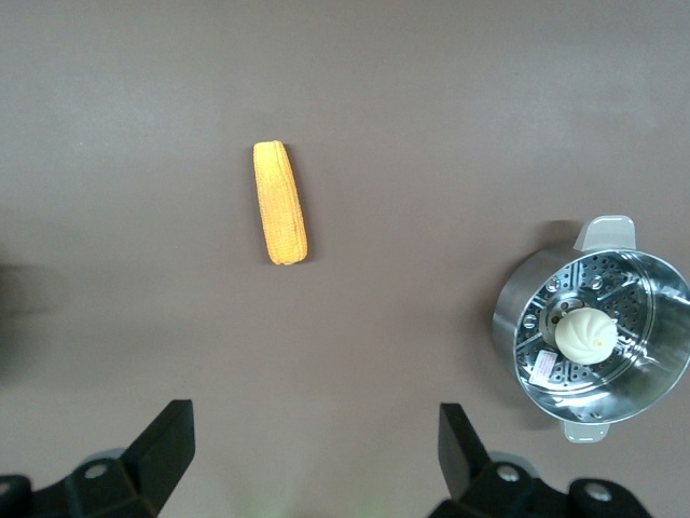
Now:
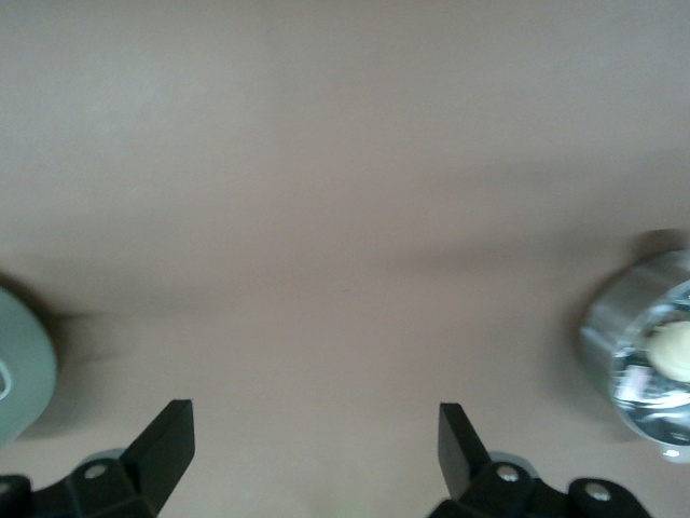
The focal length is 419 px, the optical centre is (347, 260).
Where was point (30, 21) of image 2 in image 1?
out of view
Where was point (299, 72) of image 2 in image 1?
[240, 52]
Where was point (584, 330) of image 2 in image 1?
[496, 311]
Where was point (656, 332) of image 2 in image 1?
[561, 318]
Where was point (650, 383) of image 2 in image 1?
[557, 368]
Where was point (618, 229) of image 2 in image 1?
[524, 216]
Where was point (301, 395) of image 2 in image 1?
[226, 363]
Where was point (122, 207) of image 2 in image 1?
[67, 163]
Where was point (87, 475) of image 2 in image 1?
on the gripper
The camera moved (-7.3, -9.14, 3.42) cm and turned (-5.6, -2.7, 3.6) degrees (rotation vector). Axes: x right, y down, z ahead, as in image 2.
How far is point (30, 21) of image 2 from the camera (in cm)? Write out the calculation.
In image 1: out of view, so can't triangulate
Estimated depth ≈ 43.6 cm
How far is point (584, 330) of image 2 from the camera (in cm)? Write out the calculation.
In image 1: (496, 311)
Lens distortion: small
Without the rotation = (496, 311) rotated by (5.6, 2.7, -3.6) degrees = (519, 260)
Shift in y = 260 − 330 = -70 px
Pixels from centre = 260 − 260 = 0 px
Depth = (focal length × move down − pixels from centre × move ahead) ÷ shift = (419 × (-9.14) − 0 × 3.42) ÷ (-70) = (-3829.66 − 0) ÷ (-70) = -3829.66 ÷ (-70) = 54.7 cm
